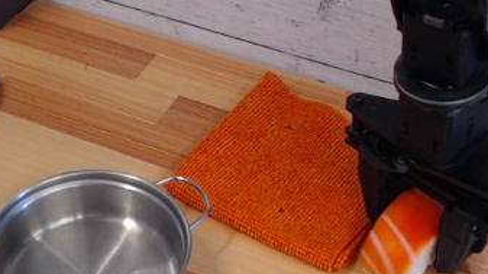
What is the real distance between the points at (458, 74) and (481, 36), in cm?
1.7
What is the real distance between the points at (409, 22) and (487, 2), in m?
0.037
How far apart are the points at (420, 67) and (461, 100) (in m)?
0.021
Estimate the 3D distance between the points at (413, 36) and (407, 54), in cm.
1.0
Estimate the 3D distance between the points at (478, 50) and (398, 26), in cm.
3.5
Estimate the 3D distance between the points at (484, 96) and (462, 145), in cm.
2.4
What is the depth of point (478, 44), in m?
0.349
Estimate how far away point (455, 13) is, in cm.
33.8
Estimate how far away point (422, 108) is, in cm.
37.5
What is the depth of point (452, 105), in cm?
35.7
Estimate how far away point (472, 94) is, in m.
0.356
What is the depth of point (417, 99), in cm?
36.0
